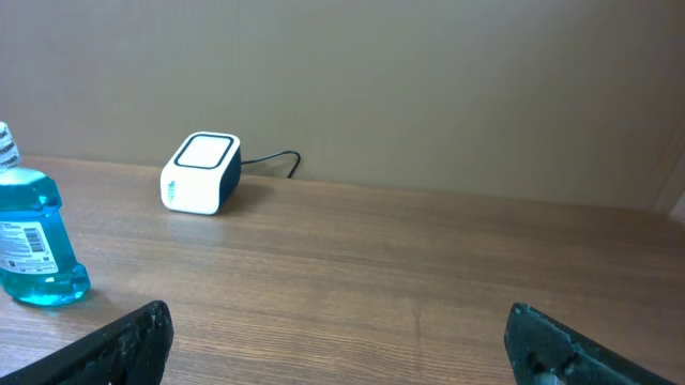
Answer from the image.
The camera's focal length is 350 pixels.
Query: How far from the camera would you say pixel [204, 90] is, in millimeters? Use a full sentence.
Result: The range from the camera to pixel [204, 90] is 604 millimeters.
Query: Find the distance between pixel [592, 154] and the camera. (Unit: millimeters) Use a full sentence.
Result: Pixel [592, 154] sits 603 millimeters from the camera.
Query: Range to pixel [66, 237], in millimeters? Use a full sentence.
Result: Relative to the camera, pixel [66, 237] sits at a depth of 324 millimeters.
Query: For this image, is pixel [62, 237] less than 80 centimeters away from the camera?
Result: yes
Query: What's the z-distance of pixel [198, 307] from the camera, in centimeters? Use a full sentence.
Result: Along the camera's viewing axis, pixel [198, 307] is 34.7 centimeters out.
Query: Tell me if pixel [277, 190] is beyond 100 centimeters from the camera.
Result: no
